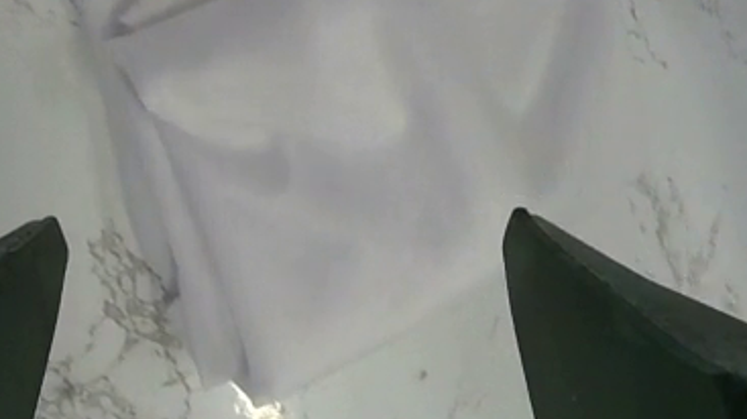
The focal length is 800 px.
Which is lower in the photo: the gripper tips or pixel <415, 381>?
pixel <415, 381>
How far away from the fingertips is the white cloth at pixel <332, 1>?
13.9 cm
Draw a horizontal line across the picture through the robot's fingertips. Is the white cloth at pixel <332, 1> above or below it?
above
